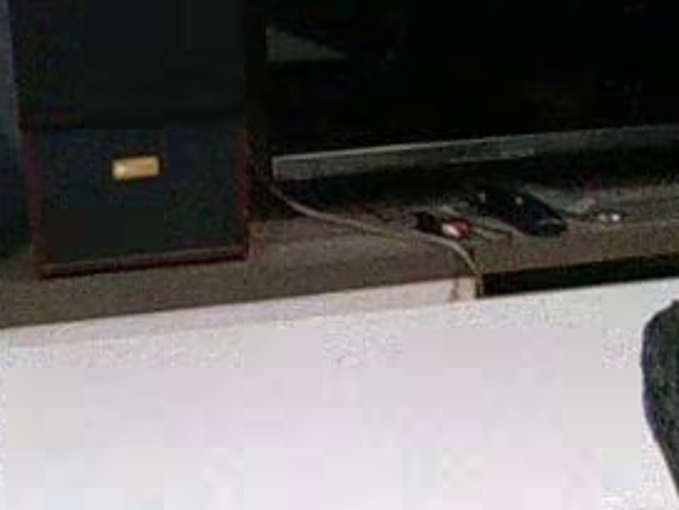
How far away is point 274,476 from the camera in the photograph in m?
0.441

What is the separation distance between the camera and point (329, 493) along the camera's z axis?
427mm

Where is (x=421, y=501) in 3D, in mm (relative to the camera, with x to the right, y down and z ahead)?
(33, 101, 419)

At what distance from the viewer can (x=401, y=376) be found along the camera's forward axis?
541 mm

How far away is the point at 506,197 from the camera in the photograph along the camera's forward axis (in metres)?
1.219

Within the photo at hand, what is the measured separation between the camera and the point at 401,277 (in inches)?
43.01

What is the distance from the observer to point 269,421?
1.624 ft

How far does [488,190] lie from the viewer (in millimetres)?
1255

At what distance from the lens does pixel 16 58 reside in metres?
0.963

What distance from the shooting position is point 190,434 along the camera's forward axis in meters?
0.482
